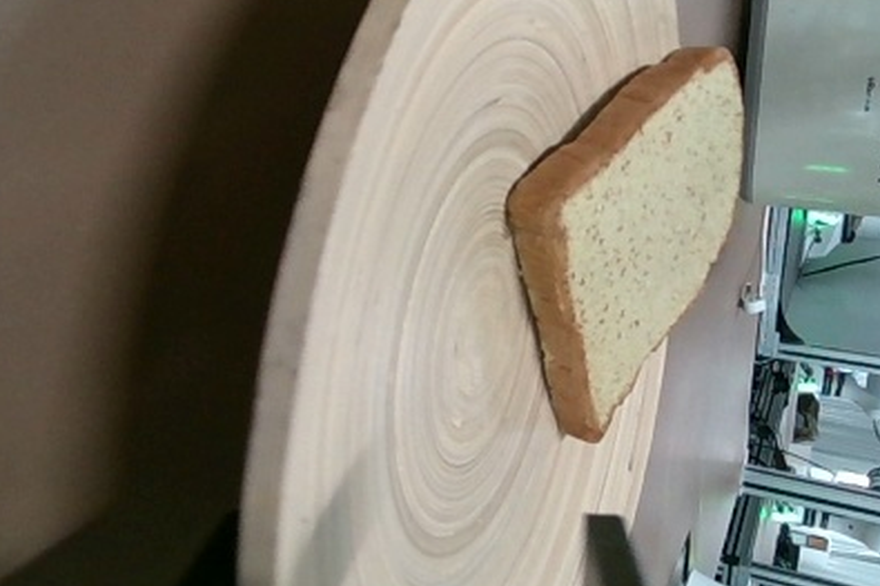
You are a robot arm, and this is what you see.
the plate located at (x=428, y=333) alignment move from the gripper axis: left: 0.2 cm / up: 3.3 cm
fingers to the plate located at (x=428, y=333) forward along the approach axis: 4.7 cm
